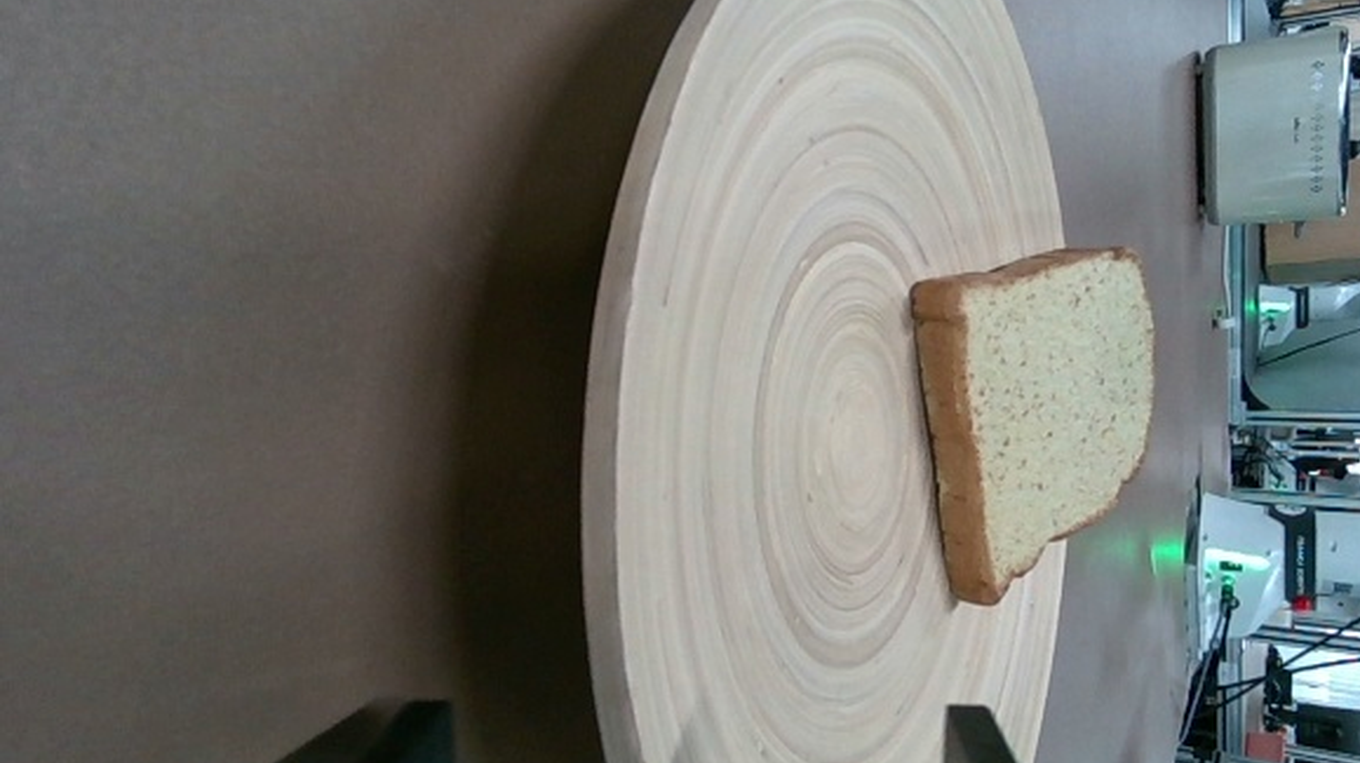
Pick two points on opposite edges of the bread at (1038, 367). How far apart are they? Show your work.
Real span: about 10.7 cm
Endpoints: (1025, 262), (1061, 536)
Span in pixels = sqrt((1061 - 1025)^2 + (536 - 262)^2) = 276 px
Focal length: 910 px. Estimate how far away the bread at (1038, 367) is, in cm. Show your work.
Depth = focal length * real span / span in pixels = 910 * 10.7 / 276 = 35.3 cm
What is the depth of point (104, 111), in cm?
11.0
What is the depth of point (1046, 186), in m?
0.35
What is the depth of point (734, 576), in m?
0.21
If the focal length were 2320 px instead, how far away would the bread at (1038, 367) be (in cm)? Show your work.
Depth = focal length * real span / span in pixels = 2320 * 10.7 / 276 = 89.9 cm
